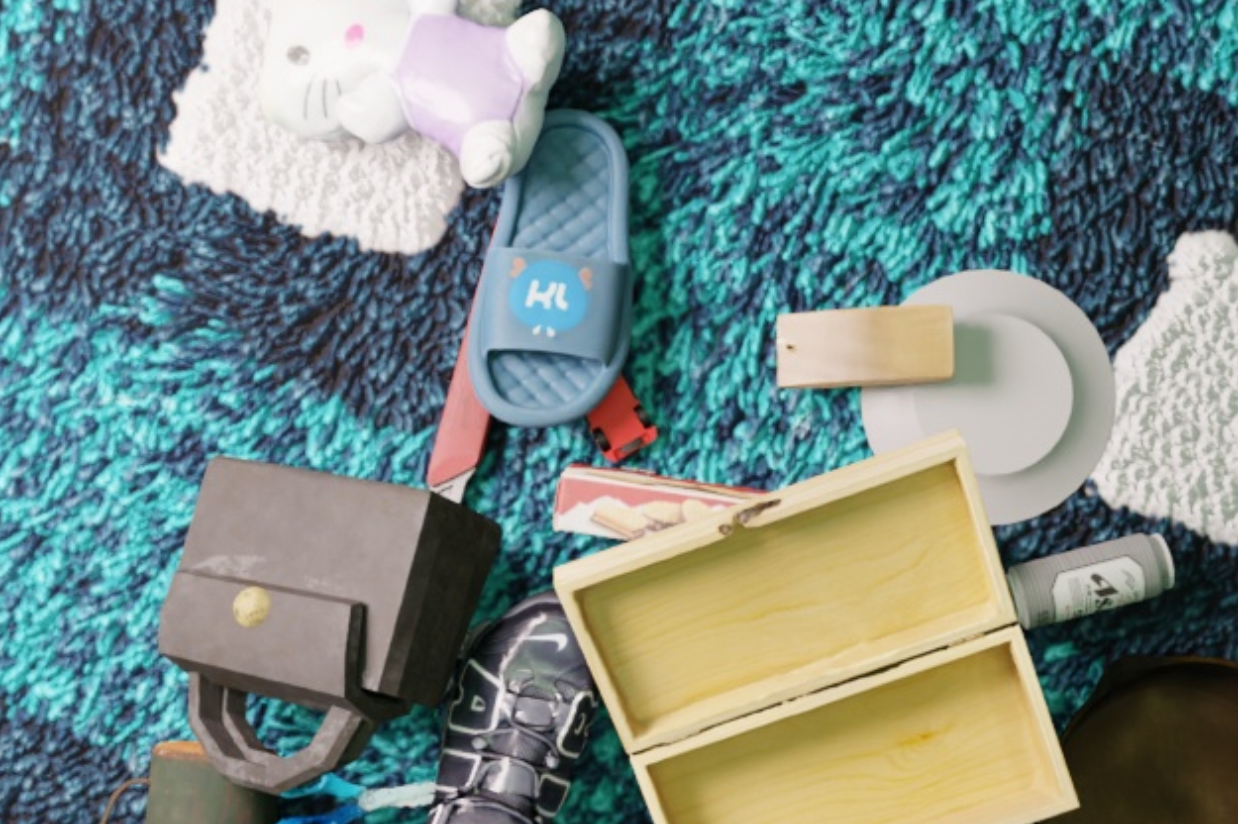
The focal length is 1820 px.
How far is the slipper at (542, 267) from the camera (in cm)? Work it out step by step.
Opposite edges: (566, 110), (542, 427)
Real size across the line of sight ≈ 20.5 cm
Apparent size = √((566 − 542)² + (427 − 110)²) = 318 px
Distance = focal length × real size ÷ apparent size = 1820 × 20.5 ÷ 318 = 117.3 cm
